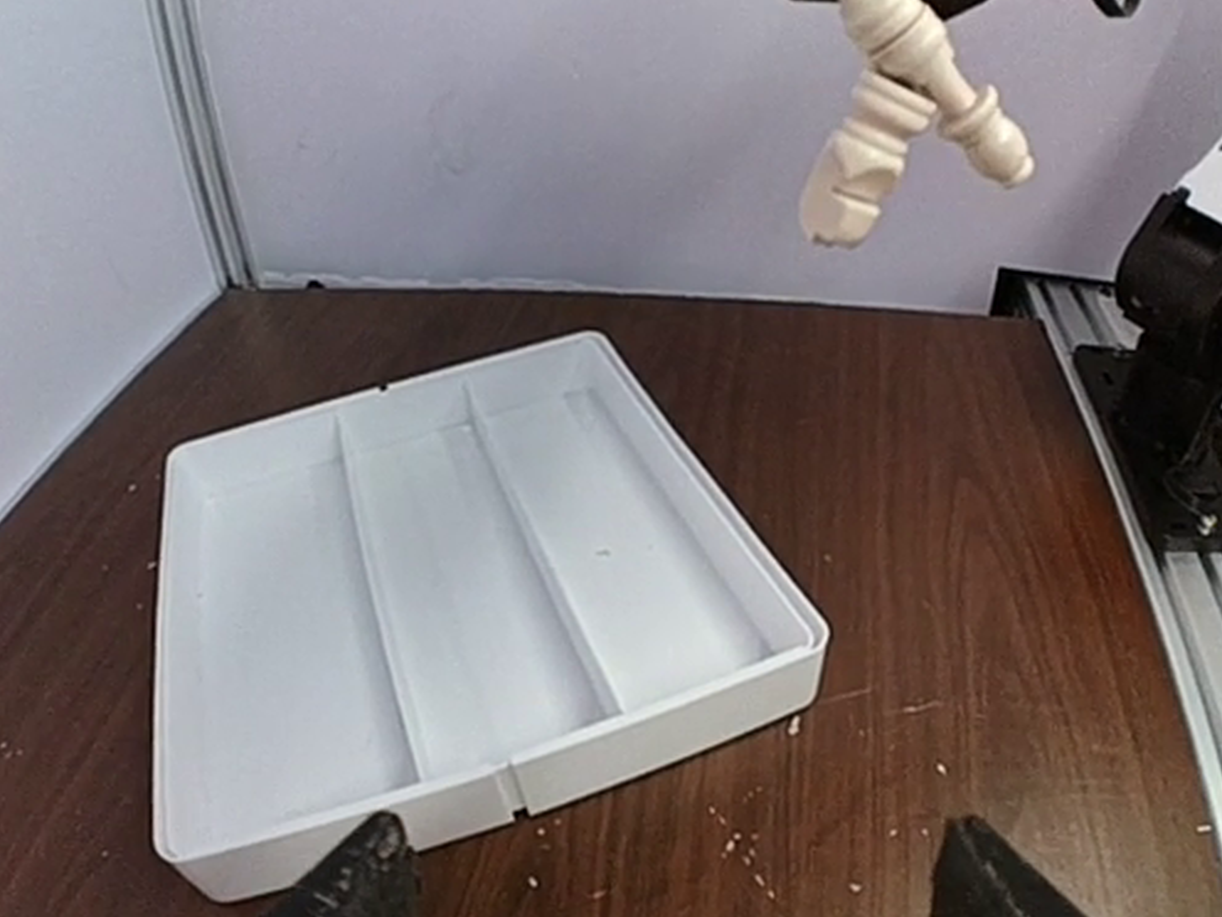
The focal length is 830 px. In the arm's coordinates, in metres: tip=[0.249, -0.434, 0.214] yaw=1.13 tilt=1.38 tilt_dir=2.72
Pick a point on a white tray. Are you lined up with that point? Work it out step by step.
White tray: at (461, 595)
Where the gripper would land if it went straight down: below the image
Error right in the image ~ -0.116 m
Error up in the image ~ 0.225 m
Image right, in the arm's axes = (cos(yaw), sin(yaw)) = (cos(1.13), sin(1.13)) = (0.427, 0.904)
Image up, in the arm's axes = (-sin(yaw), cos(yaw)) = (-0.904, 0.427)
Move = error right * image right + error up * image up = -0.116 * (0.427, 0.904) + 0.225 * (-0.904, 0.427) = (-0.253, -0.009) m
New position = tip + move = (0.249, -0.434) + (-0.253, -0.009) = (-0.004, -0.443) m
Length of the move = sqrt((-0.253)**2 + (-0.009)**2) = 0.253 m
Lined up (within 0.02 m)? 0.253 >= 0.02, so no
